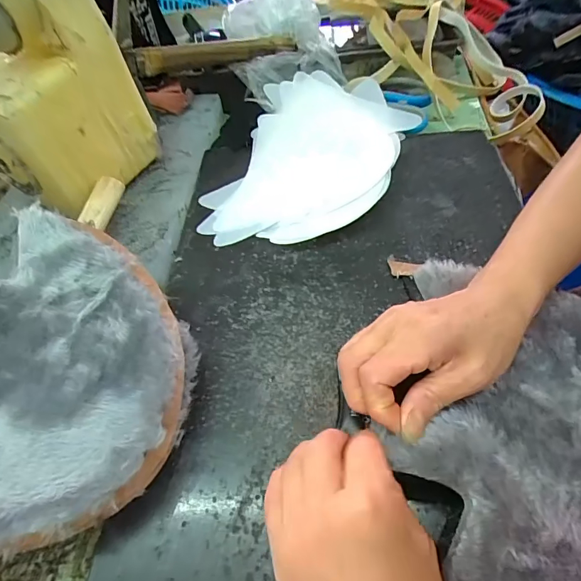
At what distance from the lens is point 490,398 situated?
0.243 meters

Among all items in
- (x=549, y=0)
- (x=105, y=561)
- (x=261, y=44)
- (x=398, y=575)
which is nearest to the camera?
(x=398, y=575)

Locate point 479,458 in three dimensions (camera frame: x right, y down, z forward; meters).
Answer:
(0.097, 0.086, 0.212)

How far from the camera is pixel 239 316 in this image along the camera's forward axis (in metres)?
0.326

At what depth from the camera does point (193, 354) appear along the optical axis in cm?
27.6

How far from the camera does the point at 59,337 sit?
0.267 m

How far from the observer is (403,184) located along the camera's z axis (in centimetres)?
39.6

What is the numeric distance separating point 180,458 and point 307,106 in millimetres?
381

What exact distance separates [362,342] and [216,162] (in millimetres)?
292

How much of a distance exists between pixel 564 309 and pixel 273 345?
20.0 centimetres

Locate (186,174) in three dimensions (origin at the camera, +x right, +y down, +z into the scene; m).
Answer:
(-0.109, -0.121, 0.442)

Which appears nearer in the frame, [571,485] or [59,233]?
[571,485]

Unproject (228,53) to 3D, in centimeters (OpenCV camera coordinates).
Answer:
(-7.2, -27.2, 49.1)

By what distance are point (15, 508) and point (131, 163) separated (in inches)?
12.45

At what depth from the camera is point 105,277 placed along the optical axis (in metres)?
0.279

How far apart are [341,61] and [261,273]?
30.9 centimetres

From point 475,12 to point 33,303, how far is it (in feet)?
4.616

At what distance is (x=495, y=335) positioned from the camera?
8.98 inches

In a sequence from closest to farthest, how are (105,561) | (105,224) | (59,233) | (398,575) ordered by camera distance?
(398,575) < (105,561) < (59,233) < (105,224)

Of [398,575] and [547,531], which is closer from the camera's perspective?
[398,575]

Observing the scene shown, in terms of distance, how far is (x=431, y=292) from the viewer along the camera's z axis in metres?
0.308

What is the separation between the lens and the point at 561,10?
676 mm
